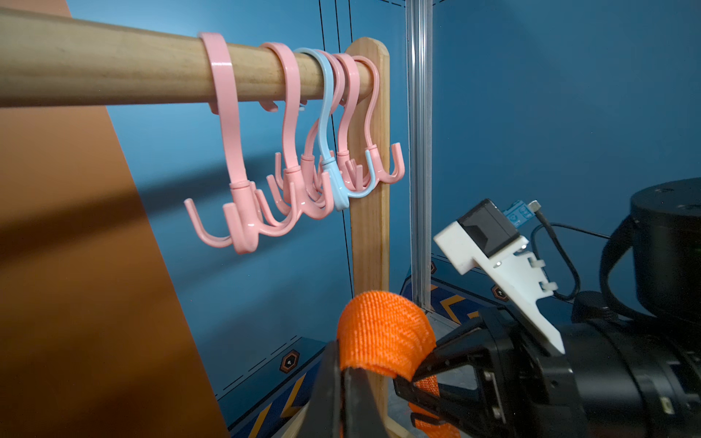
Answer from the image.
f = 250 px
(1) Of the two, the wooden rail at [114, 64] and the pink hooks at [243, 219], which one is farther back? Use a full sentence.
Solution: Of the wooden rail at [114, 64] and the pink hooks at [243, 219], the one with the larger depth is the pink hooks.
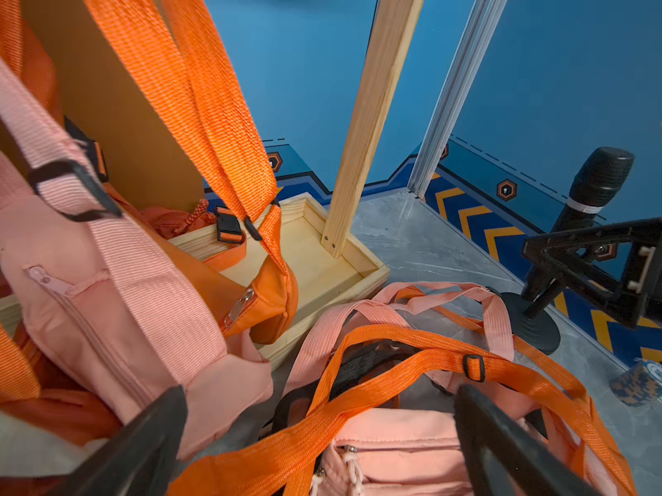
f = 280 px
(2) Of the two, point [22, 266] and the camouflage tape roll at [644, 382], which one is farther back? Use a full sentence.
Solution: Of point [22, 266] and the camouflage tape roll at [644, 382], the one with the larger depth is the camouflage tape roll at [644, 382].
